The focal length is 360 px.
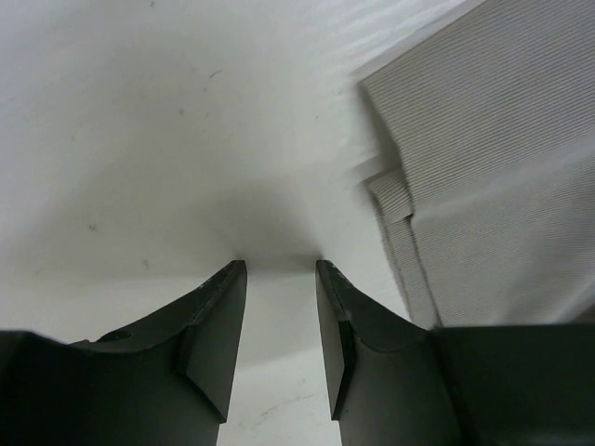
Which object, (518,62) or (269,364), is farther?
(269,364)

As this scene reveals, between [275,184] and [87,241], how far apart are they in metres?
0.077

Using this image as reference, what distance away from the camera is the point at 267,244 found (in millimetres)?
147

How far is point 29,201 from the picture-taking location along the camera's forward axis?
130mm

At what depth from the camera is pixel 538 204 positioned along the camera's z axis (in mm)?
140

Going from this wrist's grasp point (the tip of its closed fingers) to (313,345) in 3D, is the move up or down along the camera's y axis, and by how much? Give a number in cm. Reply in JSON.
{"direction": "down", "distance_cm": 4.2}

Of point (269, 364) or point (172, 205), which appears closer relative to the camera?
point (172, 205)

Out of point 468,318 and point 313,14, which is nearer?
point 313,14

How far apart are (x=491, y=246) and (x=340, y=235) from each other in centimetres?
6.5

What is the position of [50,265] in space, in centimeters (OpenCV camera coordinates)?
(-9.8, 1.5, 14.7)

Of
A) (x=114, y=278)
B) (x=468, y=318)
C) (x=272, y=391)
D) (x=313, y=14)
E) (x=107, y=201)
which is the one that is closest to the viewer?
(x=313, y=14)

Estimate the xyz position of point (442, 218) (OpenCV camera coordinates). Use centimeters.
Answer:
(6.0, -0.4, 14.3)

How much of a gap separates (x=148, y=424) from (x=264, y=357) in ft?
0.425

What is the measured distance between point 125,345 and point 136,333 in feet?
0.035

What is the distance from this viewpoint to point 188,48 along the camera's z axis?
0.346 ft

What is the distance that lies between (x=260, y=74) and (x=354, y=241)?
0.240 feet

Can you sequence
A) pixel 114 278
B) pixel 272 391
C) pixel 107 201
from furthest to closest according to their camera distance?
pixel 272 391 > pixel 114 278 > pixel 107 201

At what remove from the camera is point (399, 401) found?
0.049 m

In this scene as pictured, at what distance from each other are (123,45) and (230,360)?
102 mm

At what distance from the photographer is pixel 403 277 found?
0.522ft

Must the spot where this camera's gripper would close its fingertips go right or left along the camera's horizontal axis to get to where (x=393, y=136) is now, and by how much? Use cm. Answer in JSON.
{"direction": "right", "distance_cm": 4.0}

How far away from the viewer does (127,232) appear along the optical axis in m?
0.140

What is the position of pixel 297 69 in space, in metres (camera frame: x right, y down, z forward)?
(0.002, -0.049, 0.110)

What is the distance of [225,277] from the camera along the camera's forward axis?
12.1 cm

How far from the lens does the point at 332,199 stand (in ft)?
0.447

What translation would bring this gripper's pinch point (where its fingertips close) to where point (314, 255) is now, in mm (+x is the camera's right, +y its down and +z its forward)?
(15, -5, 1)

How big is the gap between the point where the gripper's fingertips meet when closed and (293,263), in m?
0.007
